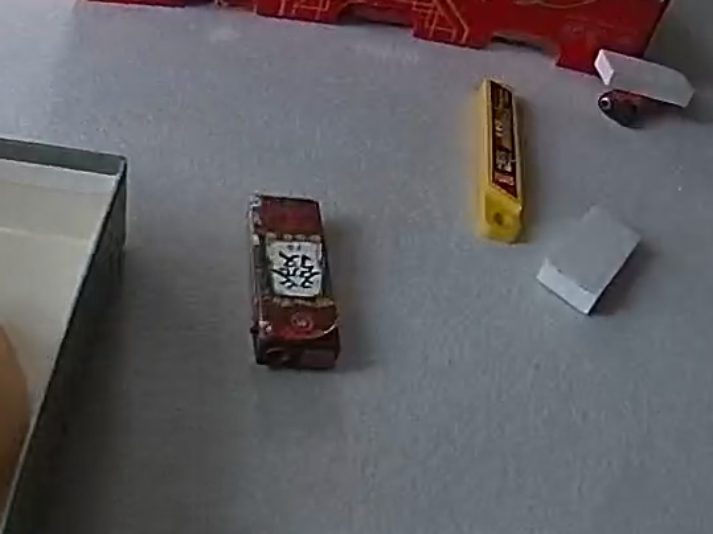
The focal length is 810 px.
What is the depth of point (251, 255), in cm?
26.3
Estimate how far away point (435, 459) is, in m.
0.227
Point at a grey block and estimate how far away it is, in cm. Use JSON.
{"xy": [589, 262], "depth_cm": 27.5}
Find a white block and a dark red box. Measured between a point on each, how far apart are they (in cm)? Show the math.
White block: pixel (644, 81), depth ≈ 35.5 cm
Dark red box: pixel (294, 282), depth ≈ 24.2 cm
Difference across the image ≈ 21.1 cm
Depth difference = 35.5 - 24.2 = 11.3 cm
Straight-line distance = √(difference across the image² + depth difference²) = √(21.1² + 11.3²) = 23.9 cm
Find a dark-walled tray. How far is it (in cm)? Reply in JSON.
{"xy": [53, 398], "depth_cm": 18.5}
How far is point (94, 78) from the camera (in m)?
0.310
